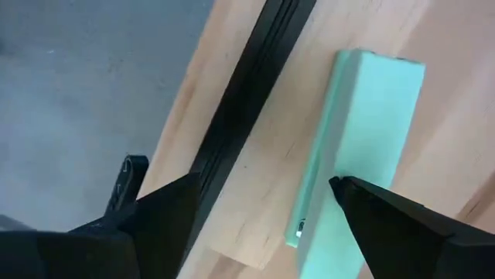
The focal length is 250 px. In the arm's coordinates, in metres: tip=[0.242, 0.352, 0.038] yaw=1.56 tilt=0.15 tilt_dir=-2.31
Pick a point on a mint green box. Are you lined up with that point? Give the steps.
Mint green box: at (363, 155)
Where the gripper would land: (274, 162)
Offset right in the picture ≈ 0.036 m
Offset up in the picture ≈ 0.015 m
Picture right, in the arm's axes = (cos(yaw), sin(yaw)) = (cos(1.56), sin(1.56)) = (0.011, 1.000)
Picture up, in the arm's axes = (-sin(yaw), cos(yaw)) = (-1.000, 0.011)
Move = offset right * picture right + offset up * picture up = 0.036 * (0.011, 1.000) + 0.015 * (-1.000, 0.011) = (-0.015, 0.036) m
Target = tip + move = (0.242, 0.352) + (-0.015, 0.036) = (0.227, 0.388) m
Distance to move = sqrt((-0.015)^2 + 0.036^2) = 0.039 m
Lined up (within 0.02 m)? 0.039 >= 0.02, so no
